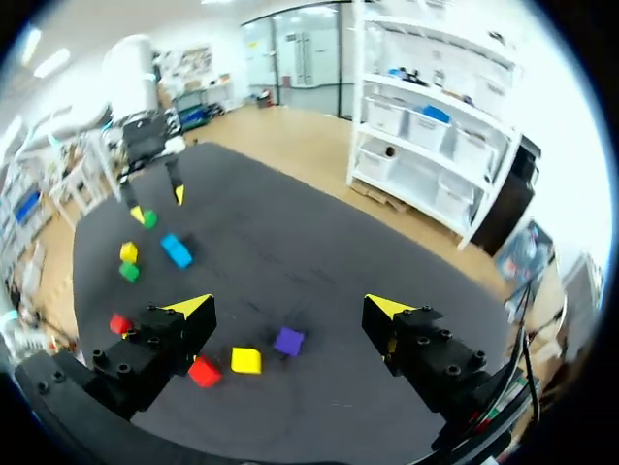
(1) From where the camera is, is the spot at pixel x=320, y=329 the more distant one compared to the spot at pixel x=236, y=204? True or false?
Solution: false
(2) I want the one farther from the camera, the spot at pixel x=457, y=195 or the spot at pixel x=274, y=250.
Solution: the spot at pixel x=457, y=195
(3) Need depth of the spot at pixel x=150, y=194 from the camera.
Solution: 49.6 cm
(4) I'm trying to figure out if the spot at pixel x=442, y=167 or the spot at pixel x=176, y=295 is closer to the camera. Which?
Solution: the spot at pixel x=176, y=295
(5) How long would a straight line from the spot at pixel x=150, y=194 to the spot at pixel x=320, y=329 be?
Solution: 61.7 cm
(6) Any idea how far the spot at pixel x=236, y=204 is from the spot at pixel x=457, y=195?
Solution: 141.2 cm
